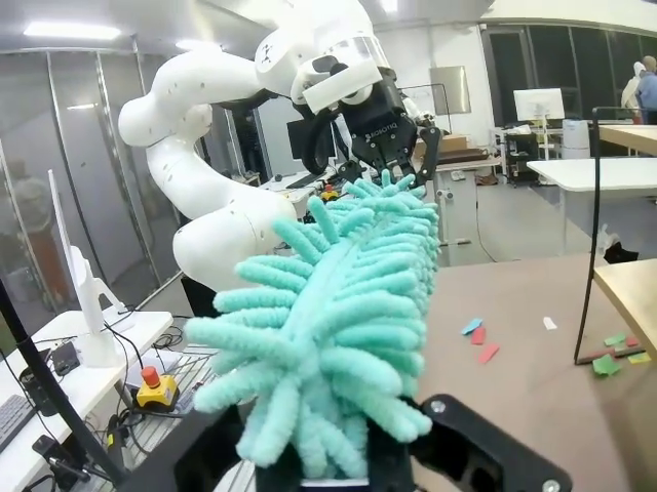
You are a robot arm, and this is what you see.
The point at (466, 213) — depth? I need it in cm. Number only.
=> 382
So which is further, the point at (145, 18) or the point at (79, 272)?
=> point at (145, 18)
Which one's nearer, the point at (104, 285) or the point at (90, 136)?
=> point at (104, 285)
Which one is farther, camera-wise: the point at (81, 265) or the point at (524, 252)?
=> point at (524, 252)
The point at (81, 265) to the point at (145, 18), how far? I need it in cm. Number only.
=> 366
